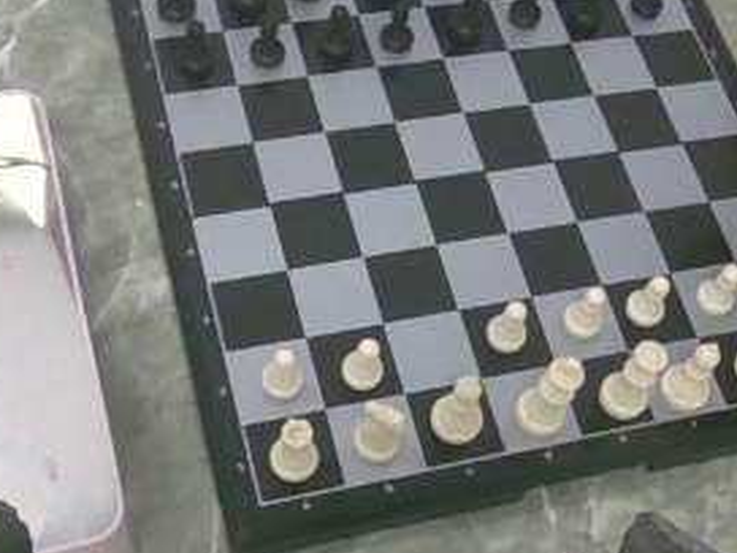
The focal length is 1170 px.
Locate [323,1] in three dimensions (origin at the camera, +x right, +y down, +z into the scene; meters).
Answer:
(-0.021, -0.126, 0.556)

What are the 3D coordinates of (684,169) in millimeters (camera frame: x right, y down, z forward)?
(141, -47, 528)

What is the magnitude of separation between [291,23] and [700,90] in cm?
19.2

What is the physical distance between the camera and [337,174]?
1.652ft

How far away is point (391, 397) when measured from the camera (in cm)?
45.1

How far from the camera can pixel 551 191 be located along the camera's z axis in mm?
513

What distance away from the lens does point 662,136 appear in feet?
1.76

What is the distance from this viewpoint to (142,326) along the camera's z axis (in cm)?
47.4

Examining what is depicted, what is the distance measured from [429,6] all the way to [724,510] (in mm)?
266

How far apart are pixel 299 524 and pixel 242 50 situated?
223 millimetres

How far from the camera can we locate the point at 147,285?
484mm

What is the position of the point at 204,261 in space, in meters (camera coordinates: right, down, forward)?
(-0.066, -0.005, 0.474)

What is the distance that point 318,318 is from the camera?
46.6cm

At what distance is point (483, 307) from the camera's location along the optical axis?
47.7 centimetres

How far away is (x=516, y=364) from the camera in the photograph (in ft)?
1.53

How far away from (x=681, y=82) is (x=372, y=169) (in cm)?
15.8
